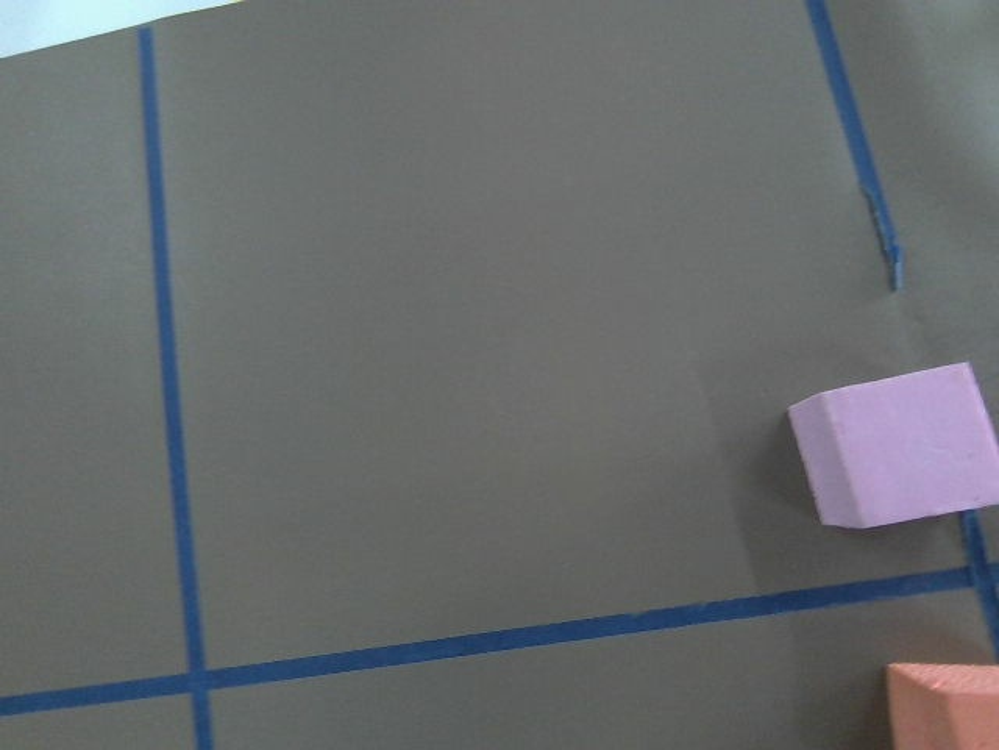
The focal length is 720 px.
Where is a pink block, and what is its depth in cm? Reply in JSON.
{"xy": [896, 449], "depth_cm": 30.4}
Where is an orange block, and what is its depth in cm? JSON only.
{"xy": [945, 703], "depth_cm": 28.7}
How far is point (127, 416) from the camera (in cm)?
42.0
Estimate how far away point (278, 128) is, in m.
0.44
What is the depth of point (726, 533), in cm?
36.5
